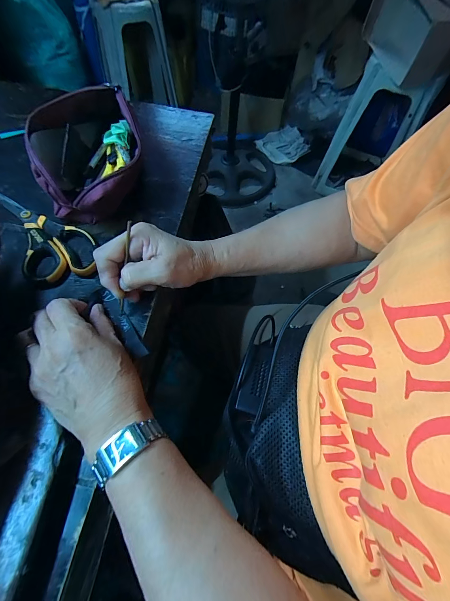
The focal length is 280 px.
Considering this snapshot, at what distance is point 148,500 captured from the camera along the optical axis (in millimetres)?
189

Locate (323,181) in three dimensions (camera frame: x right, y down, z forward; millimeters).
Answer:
(493, -592, 1415)

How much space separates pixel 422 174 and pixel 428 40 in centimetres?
98.9

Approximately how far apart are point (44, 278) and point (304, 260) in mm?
295

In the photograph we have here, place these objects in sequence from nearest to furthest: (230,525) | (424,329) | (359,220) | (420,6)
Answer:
(424,329), (230,525), (359,220), (420,6)

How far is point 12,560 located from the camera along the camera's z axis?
0.193m

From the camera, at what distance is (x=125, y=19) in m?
1.219

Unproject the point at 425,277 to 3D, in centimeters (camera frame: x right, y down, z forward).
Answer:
(12.4, -1.4, 17.4)

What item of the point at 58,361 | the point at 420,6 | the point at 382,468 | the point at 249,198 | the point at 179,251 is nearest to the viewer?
the point at 382,468

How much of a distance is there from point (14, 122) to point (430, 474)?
66.3cm

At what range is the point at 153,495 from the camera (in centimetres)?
19.0

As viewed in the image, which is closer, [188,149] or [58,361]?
[58,361]

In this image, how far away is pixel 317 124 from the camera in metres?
1.534

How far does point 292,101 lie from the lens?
1.480 meters

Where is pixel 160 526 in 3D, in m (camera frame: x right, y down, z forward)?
(-0.041, 0.143, 0.179)

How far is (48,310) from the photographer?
0.821 feet

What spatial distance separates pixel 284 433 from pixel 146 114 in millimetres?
534

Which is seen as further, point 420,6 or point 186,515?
point 420,6

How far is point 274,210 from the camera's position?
140.5cm

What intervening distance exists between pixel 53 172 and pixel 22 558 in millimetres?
372

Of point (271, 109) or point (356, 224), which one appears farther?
point (271, 109)

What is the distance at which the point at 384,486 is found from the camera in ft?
0.496

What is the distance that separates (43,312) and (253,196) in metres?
1.357
